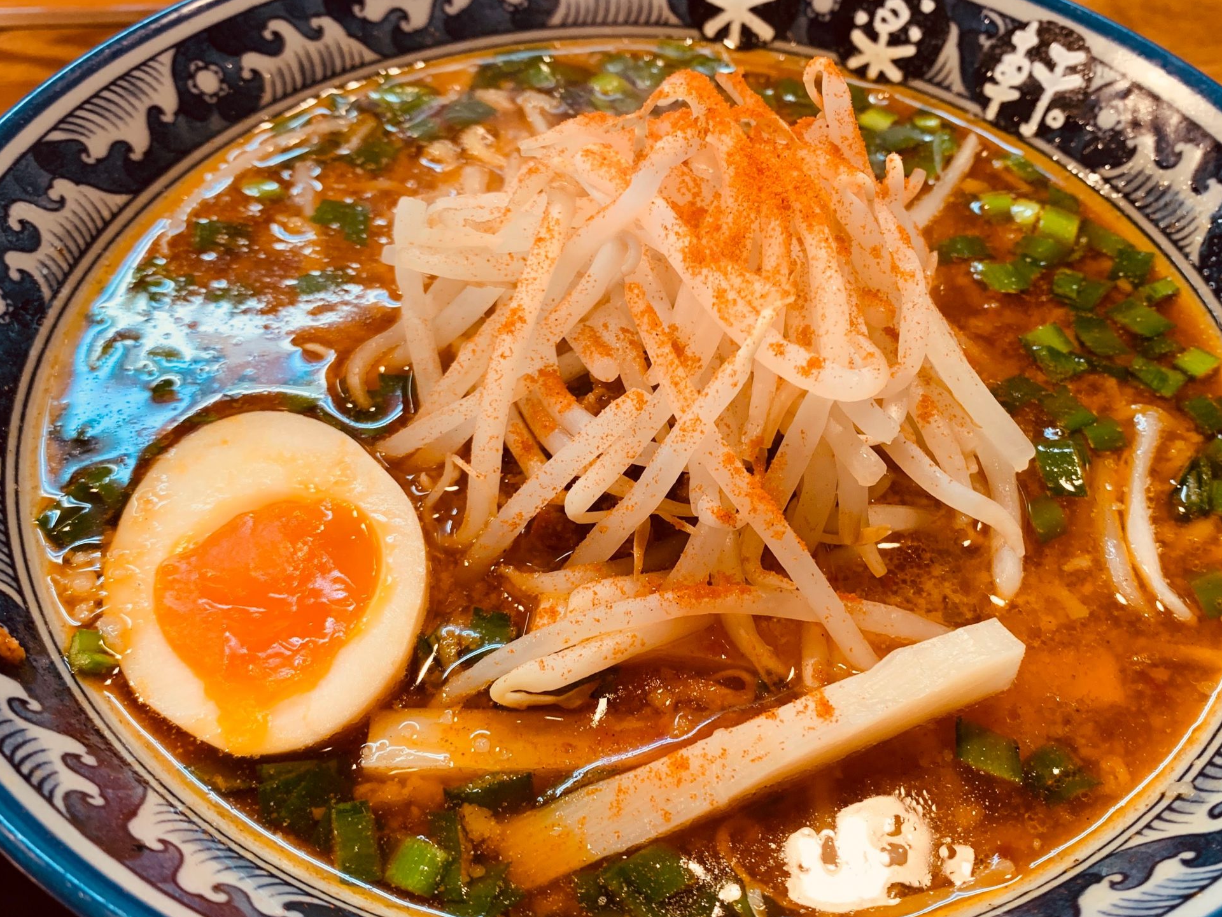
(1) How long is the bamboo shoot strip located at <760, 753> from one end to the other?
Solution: roughly 2.9 inches
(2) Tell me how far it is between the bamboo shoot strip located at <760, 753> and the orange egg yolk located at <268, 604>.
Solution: roughly 2.8 inches
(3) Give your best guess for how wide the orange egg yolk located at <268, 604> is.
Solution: roughly 1.3 inches
